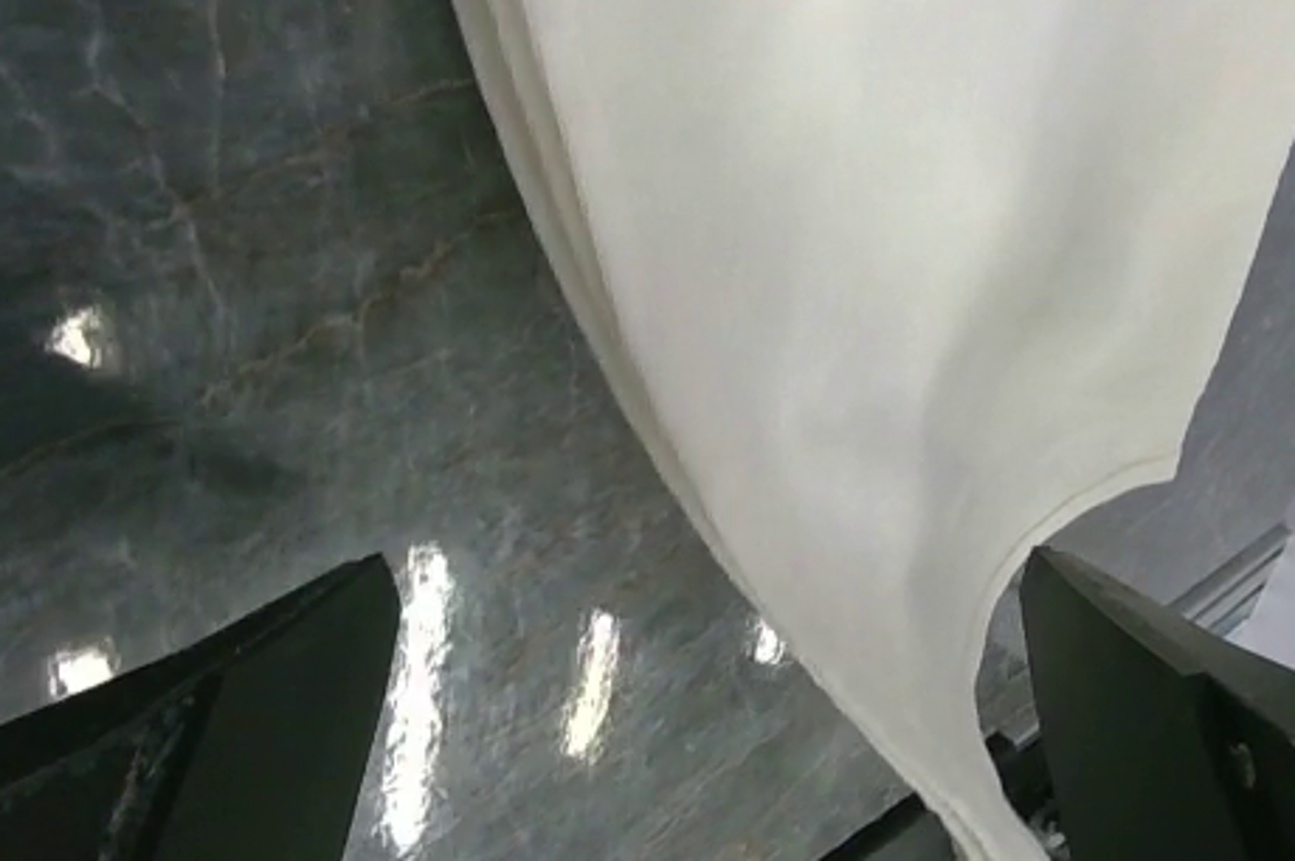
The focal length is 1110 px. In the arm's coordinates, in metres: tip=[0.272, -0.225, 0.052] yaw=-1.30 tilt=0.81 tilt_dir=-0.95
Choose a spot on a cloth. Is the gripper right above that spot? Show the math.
Cloth: at (899, 74)
Going straight down, the gripper lands at: (506, 442)
Gap right in the image ≈ 0.079 m
Gap up in the image ≈ 0.043 m
Image right, in the arm's axes = (cos(yaw), sin(yaw)) = (cos(-1.30), sin(-1.30)) = (0.267, -0.964)
Image up, in the arm's axes = (-sin(yaw), cos(yaw)) = (0.964, 0.267)
Move = gap right * image right + gap up * image up = 0.079 * (0.267, -0.964) + 0.043 * (0.964, 0.267) = (0.063, -0.065) m
Goal = tip + move = (0.272, -0.225) + (0.063, -0.065) = (0.335, -0.290) m
Distance to move = sqrt(0.063^2 + (-0.065)^2) = 0.091 m
Lined up (within 0.02 m)? 0.091 >= 0.02, so no
